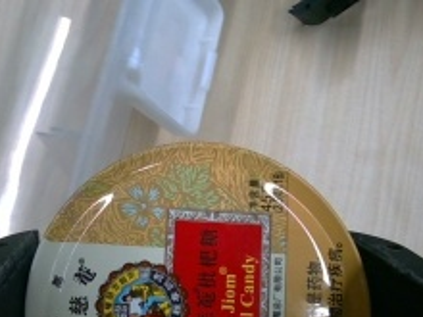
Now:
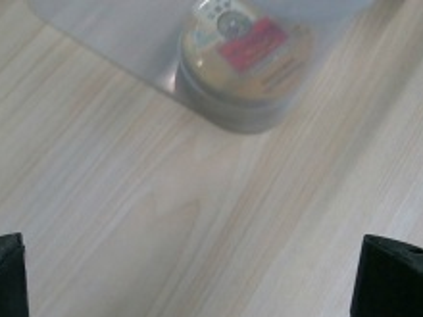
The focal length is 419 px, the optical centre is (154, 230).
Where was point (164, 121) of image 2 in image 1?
out of view
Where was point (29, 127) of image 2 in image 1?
out of view
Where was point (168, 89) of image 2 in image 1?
out of view
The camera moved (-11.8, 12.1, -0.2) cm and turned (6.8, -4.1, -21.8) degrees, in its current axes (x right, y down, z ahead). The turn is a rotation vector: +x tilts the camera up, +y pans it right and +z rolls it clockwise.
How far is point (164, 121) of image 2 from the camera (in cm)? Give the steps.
Same point in image 1: out of view, so can't triangulate
Depth by eye ≈ 22.9 cm
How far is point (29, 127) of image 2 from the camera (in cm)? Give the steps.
Same point in image 1: out of view, so can't triangulate
Depth by eye ≈ 22.6 cm
